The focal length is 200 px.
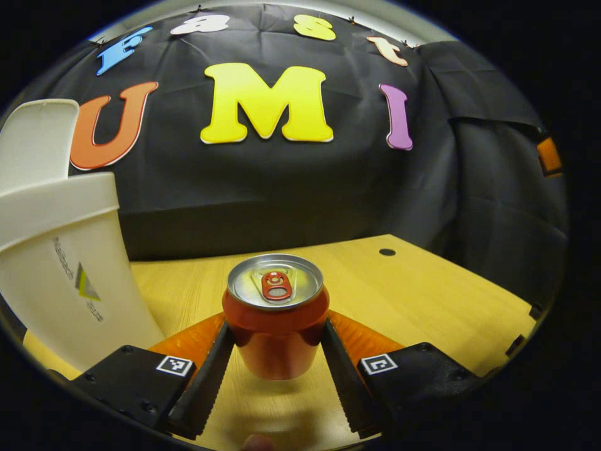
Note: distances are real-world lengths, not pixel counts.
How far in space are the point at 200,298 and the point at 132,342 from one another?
206 mm

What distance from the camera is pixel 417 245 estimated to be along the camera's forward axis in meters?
0.747

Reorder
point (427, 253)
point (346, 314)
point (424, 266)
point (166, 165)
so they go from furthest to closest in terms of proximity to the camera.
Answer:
point (427, 253) > point (424, 266) > point (166, 165) > point (346, 314)

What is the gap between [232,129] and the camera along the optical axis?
406mm

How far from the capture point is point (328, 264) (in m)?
0.475

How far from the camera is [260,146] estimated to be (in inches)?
17.38

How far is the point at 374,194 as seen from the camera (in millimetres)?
598

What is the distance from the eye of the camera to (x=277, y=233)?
546 mm

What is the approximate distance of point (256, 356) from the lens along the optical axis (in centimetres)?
9.8

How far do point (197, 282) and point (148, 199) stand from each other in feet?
0.861

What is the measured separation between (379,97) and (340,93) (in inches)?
5.69

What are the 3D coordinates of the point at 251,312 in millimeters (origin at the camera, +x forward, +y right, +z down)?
(89, -23, 50)

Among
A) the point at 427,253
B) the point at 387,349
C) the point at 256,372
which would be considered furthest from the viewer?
the point at 427,253

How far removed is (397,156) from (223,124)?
1.774ft

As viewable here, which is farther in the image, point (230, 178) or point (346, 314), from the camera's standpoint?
point (230, 178)

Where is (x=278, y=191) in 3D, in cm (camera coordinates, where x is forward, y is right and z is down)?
(49.3, -5.3, -9.6)

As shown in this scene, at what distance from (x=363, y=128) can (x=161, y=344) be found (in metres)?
0.658

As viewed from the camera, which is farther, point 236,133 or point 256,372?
point 236,133

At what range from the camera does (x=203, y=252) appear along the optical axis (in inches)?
19.65

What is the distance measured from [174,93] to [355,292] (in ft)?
2.247

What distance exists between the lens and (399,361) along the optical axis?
59mm

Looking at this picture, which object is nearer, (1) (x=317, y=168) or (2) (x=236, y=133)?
(2) (x=236, y=133)

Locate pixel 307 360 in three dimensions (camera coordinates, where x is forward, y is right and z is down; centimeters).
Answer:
(11.2, 0.8, 10.8)
